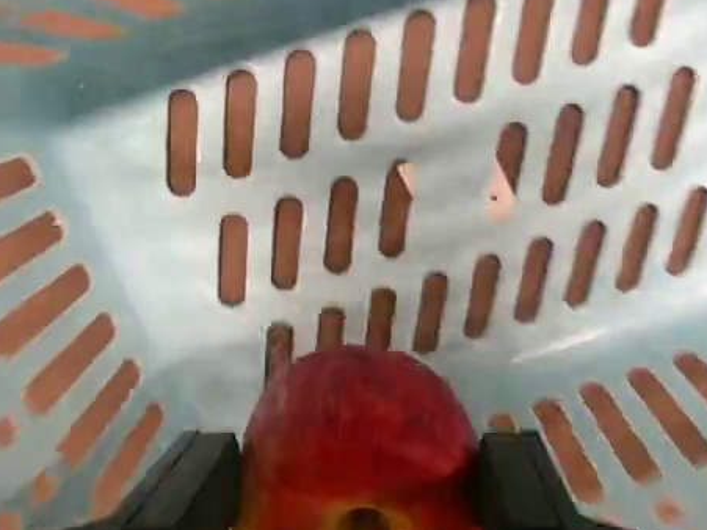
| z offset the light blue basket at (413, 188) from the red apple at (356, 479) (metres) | 0.11 |
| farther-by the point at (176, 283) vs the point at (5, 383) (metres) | 0.07 |
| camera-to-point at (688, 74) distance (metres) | 0.21 |
